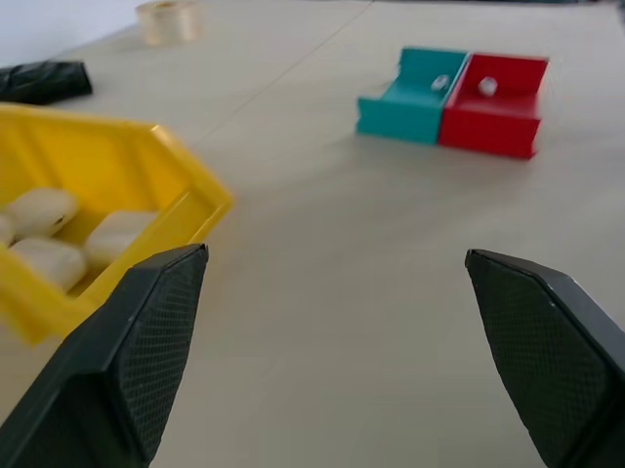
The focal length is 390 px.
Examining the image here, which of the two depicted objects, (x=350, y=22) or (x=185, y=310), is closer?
(x=185, y=310)

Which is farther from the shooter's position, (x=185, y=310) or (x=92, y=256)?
(x=92, y=256)

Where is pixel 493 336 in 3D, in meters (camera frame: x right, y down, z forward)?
(0.041, 0.023, 0.086)

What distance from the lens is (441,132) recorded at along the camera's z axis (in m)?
0.318

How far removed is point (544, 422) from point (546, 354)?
0.012 m

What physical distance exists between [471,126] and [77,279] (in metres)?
0.301

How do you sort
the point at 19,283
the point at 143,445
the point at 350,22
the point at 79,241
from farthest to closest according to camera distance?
the point at 350,22, the point at 79,241, the point at 19,283, the point at 143,445

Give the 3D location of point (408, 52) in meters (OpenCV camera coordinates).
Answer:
(0.103, -0.198, 0.408)

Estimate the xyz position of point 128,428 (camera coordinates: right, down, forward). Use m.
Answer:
(-0.029, 0.031, 0.060)

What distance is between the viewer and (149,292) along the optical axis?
0.068 meters

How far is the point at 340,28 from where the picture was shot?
59.8 centimetres

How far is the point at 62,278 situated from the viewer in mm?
212

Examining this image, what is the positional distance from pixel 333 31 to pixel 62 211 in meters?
0.486

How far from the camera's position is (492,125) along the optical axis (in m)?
0.300

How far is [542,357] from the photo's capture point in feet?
0.226

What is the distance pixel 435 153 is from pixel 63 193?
11.21 inches

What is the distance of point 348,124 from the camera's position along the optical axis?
1.179 feet

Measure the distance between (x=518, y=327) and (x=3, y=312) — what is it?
0.732 ft

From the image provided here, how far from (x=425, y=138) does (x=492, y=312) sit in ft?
0.862

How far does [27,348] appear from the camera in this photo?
194mm

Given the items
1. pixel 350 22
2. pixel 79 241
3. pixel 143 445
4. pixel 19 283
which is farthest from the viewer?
pixel 350 22

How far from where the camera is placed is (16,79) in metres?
0.457

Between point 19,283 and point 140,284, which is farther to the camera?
point 19,283
